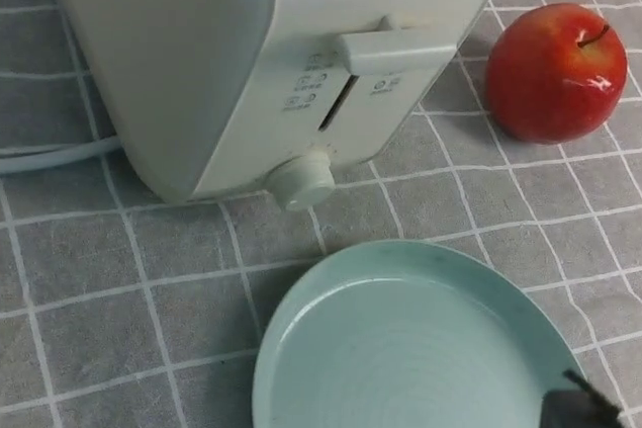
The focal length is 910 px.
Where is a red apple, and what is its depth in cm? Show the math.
Position in the image: (555, 64)
Edges: (485, 73), (626, 73)
Span in the image = 626 - 485 = 141 px
Actual span ~ 7.9 cm
Depth = focal length * actual span / span in the image = 910 * 7.9 / 141 = 51.0 cm
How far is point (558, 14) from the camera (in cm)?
52.4
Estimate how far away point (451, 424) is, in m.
0.441
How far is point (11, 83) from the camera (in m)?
0.431
